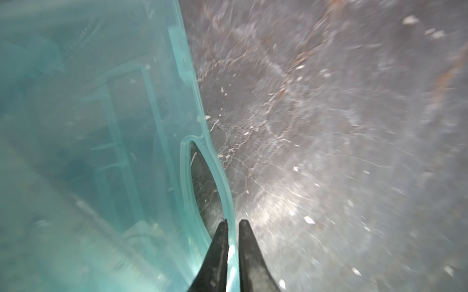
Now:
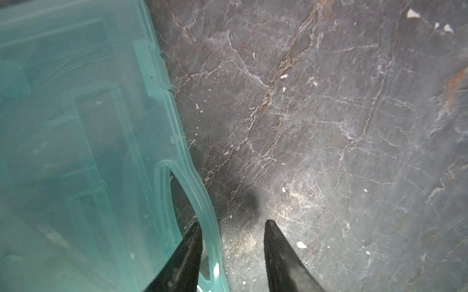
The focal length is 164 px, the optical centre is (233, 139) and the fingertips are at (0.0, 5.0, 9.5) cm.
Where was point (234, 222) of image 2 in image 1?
[251, 197]
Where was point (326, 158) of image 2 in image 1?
[333, 141]
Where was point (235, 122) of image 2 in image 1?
[255, 105]
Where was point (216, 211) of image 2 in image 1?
[234, 186]
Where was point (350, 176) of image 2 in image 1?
[354, 158]
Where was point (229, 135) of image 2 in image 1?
[250, 117]
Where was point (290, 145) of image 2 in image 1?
[303, 129]
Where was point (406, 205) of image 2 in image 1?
[401, 186]
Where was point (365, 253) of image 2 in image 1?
[365, 229]
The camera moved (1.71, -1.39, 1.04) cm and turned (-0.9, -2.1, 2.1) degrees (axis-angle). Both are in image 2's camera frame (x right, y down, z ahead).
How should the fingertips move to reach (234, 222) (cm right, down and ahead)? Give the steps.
Match in image 1: (251, 197)
Lens distortion: small
With the camera's turn undone = (251, 197) rotated by (0.9, 2.1, -2.1) degrees = (259, 194)
Disparity in y = 194 - 222 = -28 px
Pixels from centre = 194 - 139 = 55 px
Depth = (focal length * move down - pixels from centre * move ahead) / disparity = (164 * (-1.39) - 55 * 1.04) / (-28) = (-227.96 - 57.2) / (-28) = -285.16 / (-28) = 10.2 cm
Right of the camera: about 0.1 cm
Down from the camera: about 4.8 cm
From the fingertips = (right, down, depth) - fingertips = (0.1, 4.8, 10.2) - (0.0, 5.0, 9.5) = (0.1, -0.2, 0.7) cm
Would closing now pinch that exact spot? maybe
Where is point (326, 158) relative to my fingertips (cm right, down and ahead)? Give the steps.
Match in image 1: (333, 141)
Lens distortion: small
With the camera's turn undone = (333, 141) rotated by (0.9, 2.1, -2.1) degrees = (341, 135)
Disparity in y = 135 - 158 = -23 px
Pixels from centre = 135 - 139 = -4 px
Depth = (focal length * move down - pixels from centre * move ahead) / disparity = (164 * (-1.39) - (-4) * 1.04) / (-23) = (-227.96 - (-4.16)) / (-23) = -223.8 / (-23) = 9.7 cm
Right of the camera = (x - centre x) * depth / focal length = (326 - 233) * 9.7 / 164 = 5.5 cm
Down from the camera = (y - centre y) * depth / focal length = (158 - 139) * 9.7 / 164 = 1.1 cm
From the fingertips = (right, down, depth) - fingertips = (5.5, 1.1, 9.7) - (0.0, 5.0, 9.5) = (5.5, -3.9, 0.2) cm
Would closing now pinch that exact spot? no
